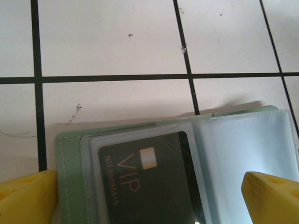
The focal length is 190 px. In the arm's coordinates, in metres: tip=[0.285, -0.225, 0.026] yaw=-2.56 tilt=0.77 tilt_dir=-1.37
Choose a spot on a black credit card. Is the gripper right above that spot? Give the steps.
Black credit card: at (149, 186)
Spot straight below the gripper: (146, 178)
Gap right in the image ≈ 0.002 m
Gap up in the image ≈ -0.004 m
Image right, in the arm's axes = (cos(yaw), sin(yaw)) = (cos(-2.56), sin(-2.56)) = (-0.836, -0.549)
Image up, in the arm's axes = (-sin(yaw), cos(yaw)) = (0.549, -0.836)
Move = gap right * image right + gap up * image up = 0.002 * (-0.836, -0.549) + (-0.004) * (0.549, -0.836) = (-0.004, 0.002) m
Goal = tip + move = (0.285, -0.225) + (-0.004, 0.002) = (0.281, -0.223) m
Distance to move = sqrt((-0.004)^2 + 0.002^2) = 0.004 m
Lined up (within 0.02 m)? 0.004 < 0.02, so yes
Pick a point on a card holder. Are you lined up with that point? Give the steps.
Card holder: at (69, 154)
Spot straight below the gripper: (146, 178)
Gap right in the image ≈ -0.040 m
Gap up in the image ≈ 0.013 m
Image right, in the arm's axes = (cos(yaw), sin(yaw)) = (cos(-2.56), sin(-2.56)) = (-0.836, -0.549)
Image up, in the arm's axes = (-sin(yaw), cos(yaw)) = (0.549, -0.836)
Move = gap right * image right + gap up * image up = -0.040 * (-0.836, -0.549) + 0.013 * (0.549, -0.836) = (0.041, 0.011) m
Goal = tip + move = (0.285, -0.225) + (0.041, 0.011) = (0.326, -0.214) m
Distance to move = sqrt(0.041^2 + 0.011^2) = 0.042 m
Lined up (within 0.02 m)? 0.042 >= 0.02, so no
